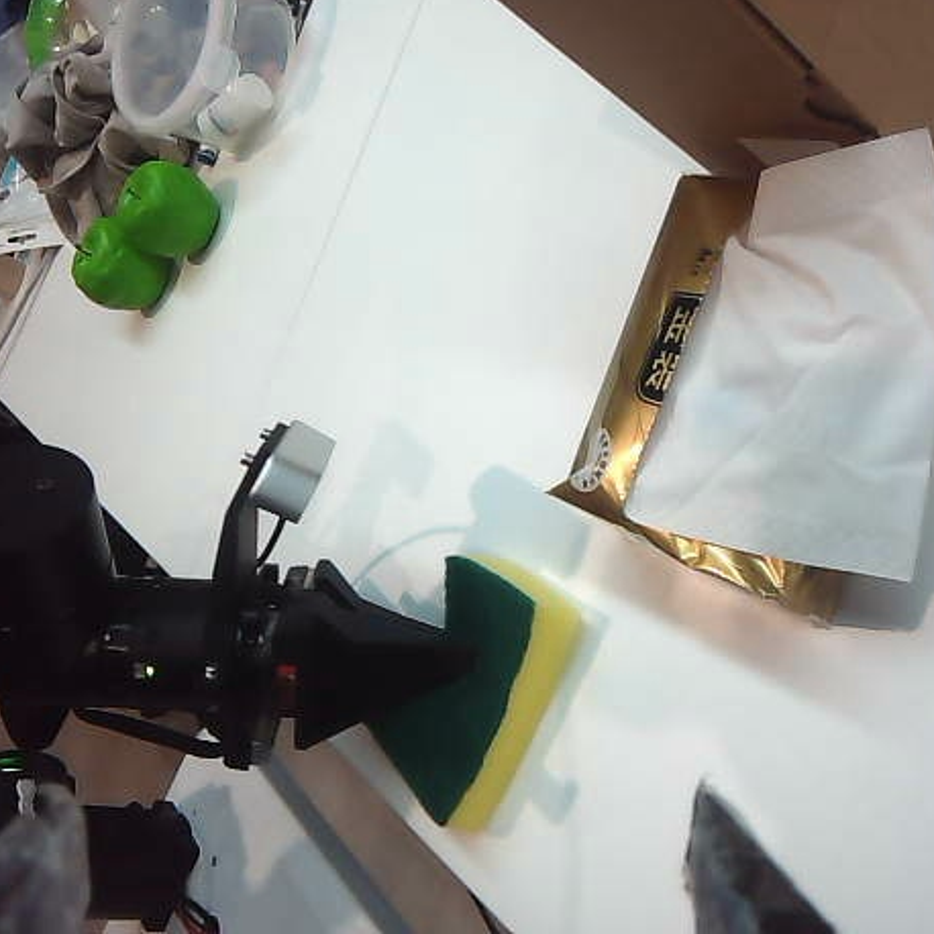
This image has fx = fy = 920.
- Robot, how far are your fingertips from the tissue pack?
A) 31 cm
B) 22 cm
- B) 22 cm
- From fingertips to the sponge, what's the distance?
A) 14 cm
B) 67 cm
C) 7 cm
D) 31 cm
- D) 31 cm
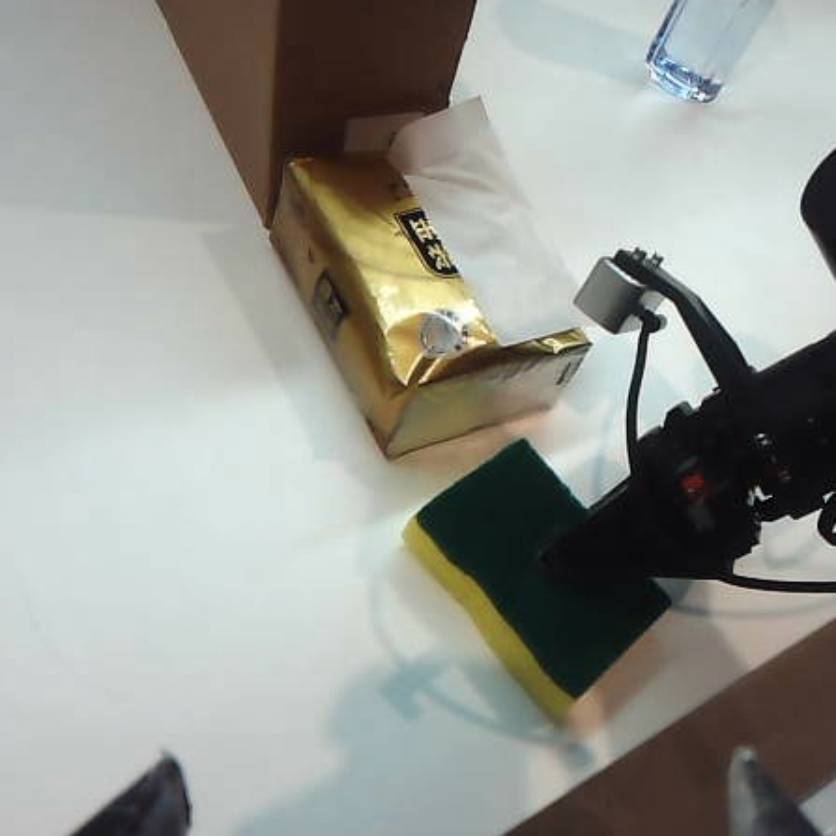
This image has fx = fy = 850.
- Robot, how far are your fingertips from the sponge at (533, 599)?
A) 16 cm
B) 26 cm
C) 10 cm
- B) 26 cm
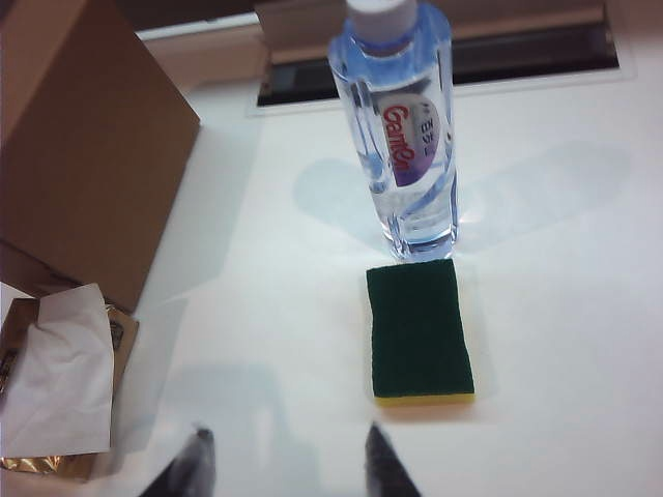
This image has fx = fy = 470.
- Robot, how far are your fingertips from the sponge?
A) 26 cm
B) 13 cm
- A) 26 cm
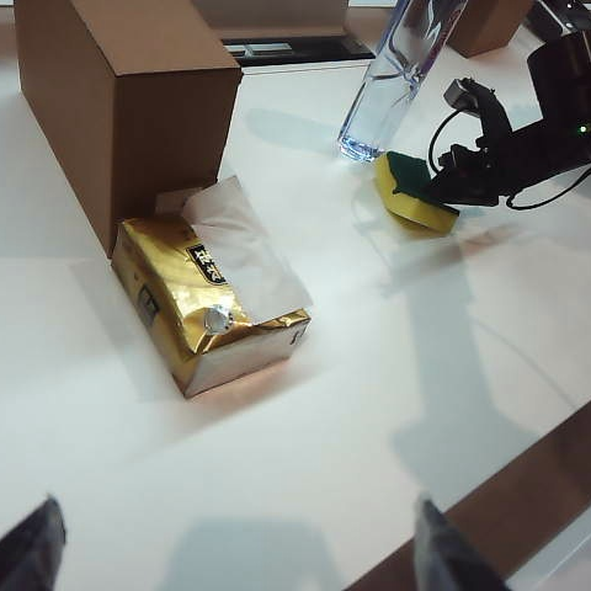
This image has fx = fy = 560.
- Robot, how far are your fingertips from the tissue pack at (211, 302)?
A) 45 cm
B) 31 cm
C) 21 cm
- B) 31 cm
